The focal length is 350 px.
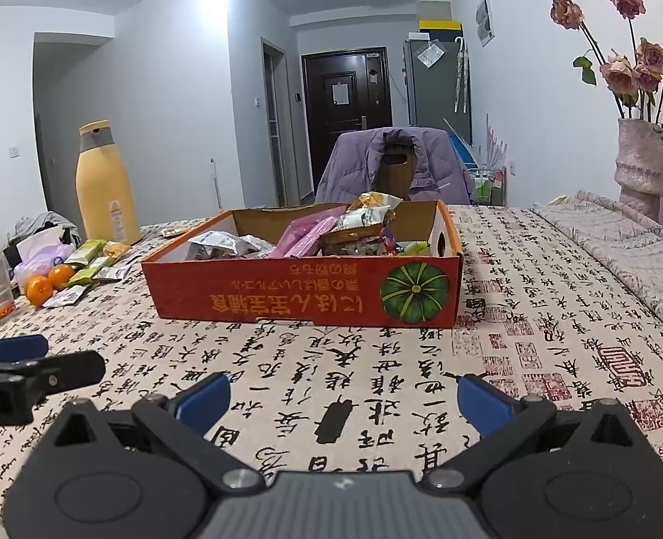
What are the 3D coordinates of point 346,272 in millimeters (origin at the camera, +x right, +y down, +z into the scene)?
(12, 3, 295)

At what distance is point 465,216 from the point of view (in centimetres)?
65.5

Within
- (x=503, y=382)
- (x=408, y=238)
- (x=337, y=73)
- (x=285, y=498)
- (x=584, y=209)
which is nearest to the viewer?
(x=285, y=498)

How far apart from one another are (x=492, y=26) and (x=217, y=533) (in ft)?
8.11

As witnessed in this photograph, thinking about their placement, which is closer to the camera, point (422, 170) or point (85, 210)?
point (85, 210)

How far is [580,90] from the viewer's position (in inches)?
33.30

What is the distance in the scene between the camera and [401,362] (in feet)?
0.86

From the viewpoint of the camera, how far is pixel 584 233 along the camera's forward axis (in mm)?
476

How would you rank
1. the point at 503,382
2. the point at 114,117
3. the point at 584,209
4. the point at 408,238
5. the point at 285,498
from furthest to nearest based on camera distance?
1. the point at 114,117
2. the point at 584,209
3. the point at 408,238
4. the point at 503,382
5. the point at 285,498

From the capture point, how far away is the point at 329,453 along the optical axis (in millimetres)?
187

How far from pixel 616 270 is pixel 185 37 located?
3.36m

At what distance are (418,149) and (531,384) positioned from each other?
1118mm

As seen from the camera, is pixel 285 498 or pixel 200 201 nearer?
pixel 285 498

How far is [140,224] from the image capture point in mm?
3154

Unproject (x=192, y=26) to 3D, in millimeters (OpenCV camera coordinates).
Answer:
(-1232, -2162, 2352)

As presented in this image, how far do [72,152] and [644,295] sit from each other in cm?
444.8

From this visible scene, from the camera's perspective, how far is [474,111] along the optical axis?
101.02 inches

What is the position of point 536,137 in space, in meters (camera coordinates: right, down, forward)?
(0.933, -0.628, 1.329)

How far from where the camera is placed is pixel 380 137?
1.23m

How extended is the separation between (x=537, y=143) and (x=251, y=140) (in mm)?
2454

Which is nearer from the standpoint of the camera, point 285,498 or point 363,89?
point 285,498

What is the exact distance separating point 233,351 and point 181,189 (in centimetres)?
306.1

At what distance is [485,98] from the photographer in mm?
2158
